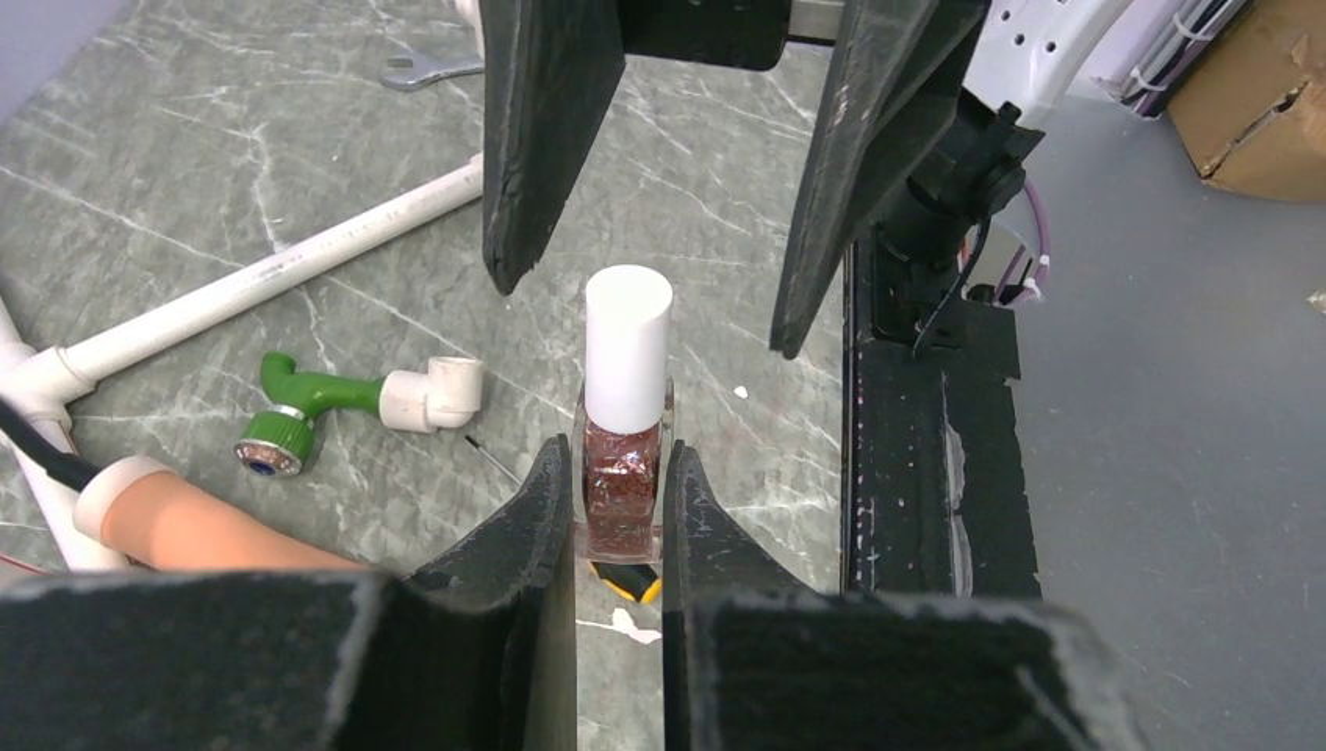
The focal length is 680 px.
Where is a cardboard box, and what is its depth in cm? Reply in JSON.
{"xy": [1250, 102], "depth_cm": 58.8}
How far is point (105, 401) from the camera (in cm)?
43.8
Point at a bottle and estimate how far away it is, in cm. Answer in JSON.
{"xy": [623, 415], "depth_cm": 12.7}
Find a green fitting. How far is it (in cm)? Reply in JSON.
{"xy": [274, 446], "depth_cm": 39.5}
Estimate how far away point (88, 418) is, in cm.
43.1
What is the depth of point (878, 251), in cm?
53.6
